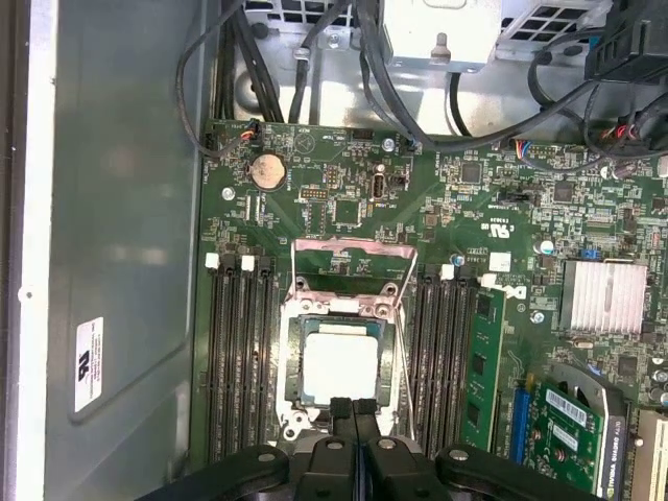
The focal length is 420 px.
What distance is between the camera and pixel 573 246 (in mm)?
255

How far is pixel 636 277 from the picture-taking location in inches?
9.81

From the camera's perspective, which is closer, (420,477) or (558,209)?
(420,477)

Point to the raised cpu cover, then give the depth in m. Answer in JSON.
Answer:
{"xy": [355, 247], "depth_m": 0.253}

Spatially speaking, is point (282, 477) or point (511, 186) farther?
point (511, 186)

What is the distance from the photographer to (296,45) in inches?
10.31

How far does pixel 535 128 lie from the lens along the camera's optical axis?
0.262 metres

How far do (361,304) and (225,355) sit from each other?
0.089m

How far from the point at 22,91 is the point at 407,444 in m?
0.135

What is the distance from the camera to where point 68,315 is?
0.429 feet

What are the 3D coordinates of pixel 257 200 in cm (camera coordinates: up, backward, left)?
(3.3, -25.1, 4.5)

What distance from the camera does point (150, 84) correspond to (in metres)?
0.177

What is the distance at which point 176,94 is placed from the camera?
207 millimetres

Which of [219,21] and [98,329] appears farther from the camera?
[219,21]

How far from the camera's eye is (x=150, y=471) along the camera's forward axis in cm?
21.4

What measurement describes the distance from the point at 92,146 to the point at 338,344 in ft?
0.541

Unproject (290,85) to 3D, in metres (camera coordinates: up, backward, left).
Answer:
(0.109, -0.263, 0.026)

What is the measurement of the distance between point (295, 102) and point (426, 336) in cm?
16.7
